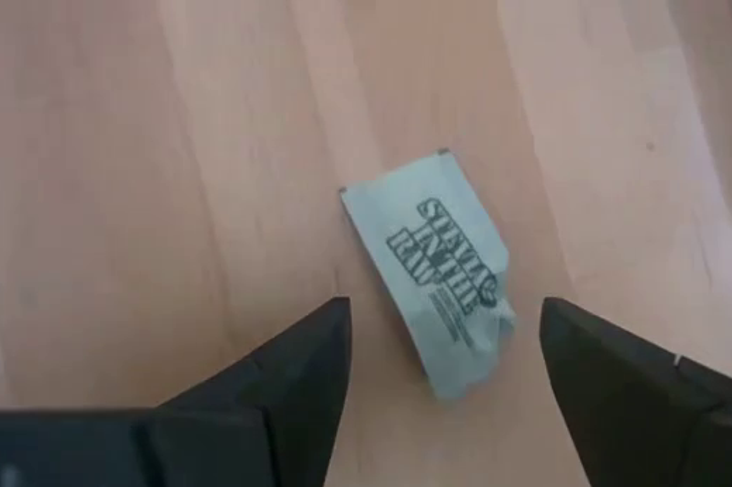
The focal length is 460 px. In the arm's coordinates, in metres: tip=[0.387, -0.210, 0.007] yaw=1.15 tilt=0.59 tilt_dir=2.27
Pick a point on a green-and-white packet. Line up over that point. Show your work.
Green-and-white packet: at (434, 245)
Where the gripper would land: (437, 329)
Gap right in the picture ≈ 0.000 m
Gap up in the picture ≈ 0.021 m
Picture right, in the arm's axes = (cos(yaw), sin(yaw)) = (cos(1.15), sin(1.15)) = (0.408, 0.913)
Picture up, in the arm's axes = (-sin(yaw), cos(yaw)) = (-0.913, 0.408)
Move = gap right × picture right + gap up × picture up = 0.000 × (0.408, 0.913) + 0.021 × (-0.913, 0.408) = (-0.019, 0.009) m
Target = tip + move = (0.387, -0.210) + (-0.019, 0.009) = (0.368, -0.201) m
Distance to move = √((-0.019)² + 0.009²) = 0.021 m
Lined up already (within 0.02 m)? 0.021 ≥ 0.02, so no
